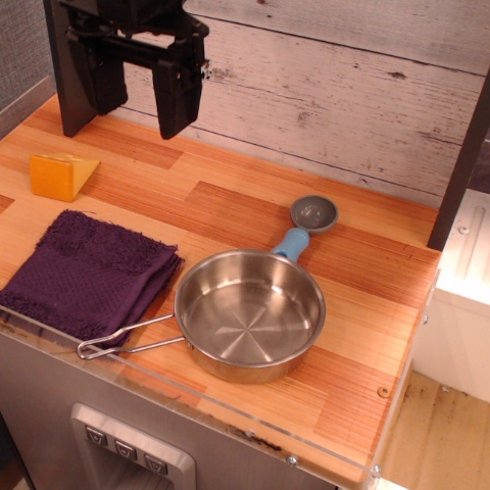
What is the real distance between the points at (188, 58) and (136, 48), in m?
0.034
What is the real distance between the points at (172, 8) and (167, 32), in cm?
2.8
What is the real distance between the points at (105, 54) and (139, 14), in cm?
4.4
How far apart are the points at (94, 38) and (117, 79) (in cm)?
3.4
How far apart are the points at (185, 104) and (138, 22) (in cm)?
5.4
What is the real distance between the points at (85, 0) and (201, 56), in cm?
8.5
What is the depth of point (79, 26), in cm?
36.3
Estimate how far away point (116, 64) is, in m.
0.385
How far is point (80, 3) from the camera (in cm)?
35.6
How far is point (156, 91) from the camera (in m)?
0.340
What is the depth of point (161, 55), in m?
0.329
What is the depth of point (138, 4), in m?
0.324
